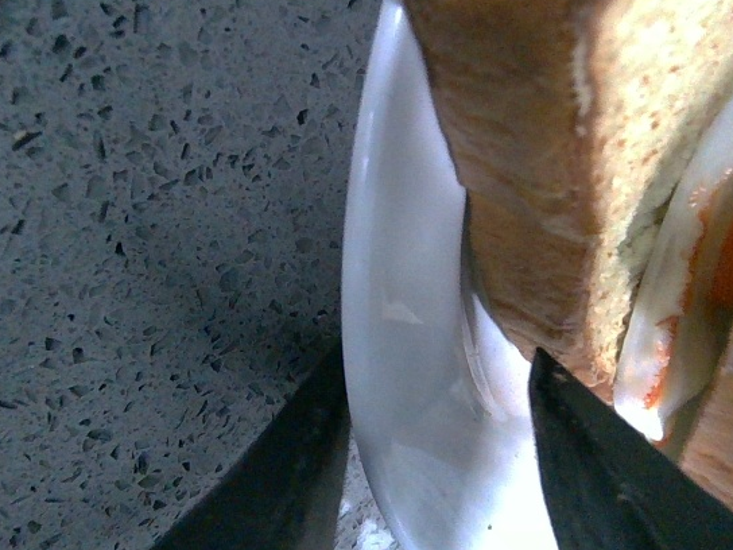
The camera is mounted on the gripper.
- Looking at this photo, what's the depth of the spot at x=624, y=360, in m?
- Approximately 0.116 metres.
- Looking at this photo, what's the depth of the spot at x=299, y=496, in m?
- Approximately 0.065 metres.
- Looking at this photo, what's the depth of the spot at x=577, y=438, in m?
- Approximately 0.078 metres.
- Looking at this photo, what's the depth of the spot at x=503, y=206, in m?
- Approximately 0.068 metres.
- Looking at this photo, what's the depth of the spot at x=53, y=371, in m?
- Approximately 0.075 metres.
